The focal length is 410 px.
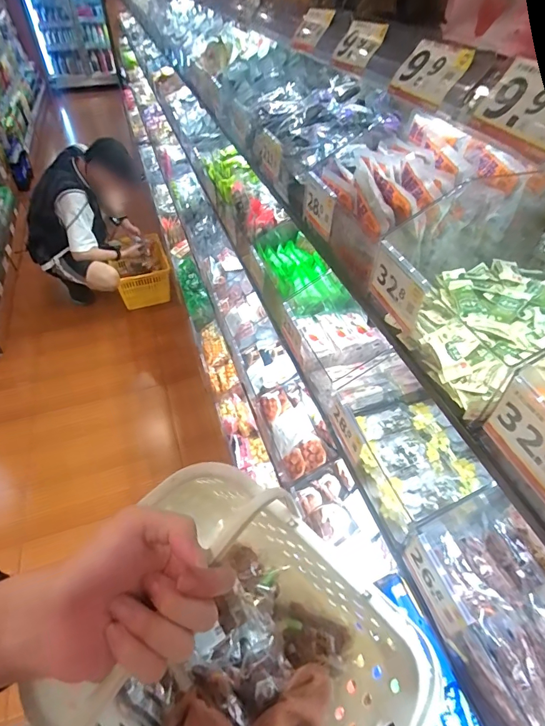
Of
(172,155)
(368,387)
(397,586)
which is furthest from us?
(172,155)

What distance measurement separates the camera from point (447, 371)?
0.419 m

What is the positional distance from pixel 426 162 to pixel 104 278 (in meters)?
2.303

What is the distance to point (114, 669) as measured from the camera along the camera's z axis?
0.242 m

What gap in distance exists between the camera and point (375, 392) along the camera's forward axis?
2.303 ft

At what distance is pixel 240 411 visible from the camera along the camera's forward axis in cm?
124.9

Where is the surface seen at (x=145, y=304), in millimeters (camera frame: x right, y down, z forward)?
(-850, -392, 2759)

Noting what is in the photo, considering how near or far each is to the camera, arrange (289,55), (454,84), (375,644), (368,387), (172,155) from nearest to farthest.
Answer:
(454,84) < (375,644) < (368,387) < (289,55) < (172,155)

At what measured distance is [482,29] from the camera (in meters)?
0.441

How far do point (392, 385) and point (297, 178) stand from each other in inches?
15.47

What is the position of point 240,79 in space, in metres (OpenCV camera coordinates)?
(-0.104, -0.921, 1.332)

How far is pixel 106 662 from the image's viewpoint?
9.53 inches

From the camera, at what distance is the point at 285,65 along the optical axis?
1.332m

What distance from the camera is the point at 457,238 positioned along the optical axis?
1.801 feet

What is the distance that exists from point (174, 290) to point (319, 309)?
2.031 m

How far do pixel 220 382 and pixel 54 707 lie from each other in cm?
106.8

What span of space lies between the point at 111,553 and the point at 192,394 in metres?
1.923

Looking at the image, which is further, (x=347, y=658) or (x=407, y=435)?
(x=407, y=435)

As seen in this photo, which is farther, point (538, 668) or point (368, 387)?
point (368, 387)

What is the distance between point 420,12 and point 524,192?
0.367 metres

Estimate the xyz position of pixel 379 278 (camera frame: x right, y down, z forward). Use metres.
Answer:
(0.129, -0.102, 0.495)

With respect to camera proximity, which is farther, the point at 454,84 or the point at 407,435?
the point at 407,435

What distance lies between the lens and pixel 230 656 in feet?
1.561
